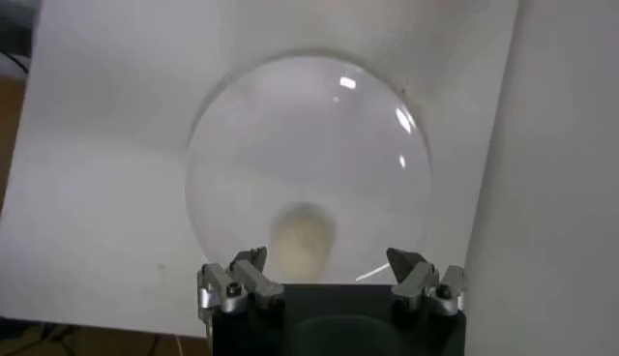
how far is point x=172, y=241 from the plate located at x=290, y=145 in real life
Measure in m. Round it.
Approx. 0.19 metres
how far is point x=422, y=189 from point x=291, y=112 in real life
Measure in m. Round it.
Approx. 0.21 metres
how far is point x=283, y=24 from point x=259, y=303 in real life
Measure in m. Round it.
Approx. 0.37 metres
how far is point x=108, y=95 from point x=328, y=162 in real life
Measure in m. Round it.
Approx. 0.28 metres
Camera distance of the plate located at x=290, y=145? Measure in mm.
Approx. 412 millimetres
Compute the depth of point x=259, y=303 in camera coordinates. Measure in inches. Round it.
Approx. 6 inches
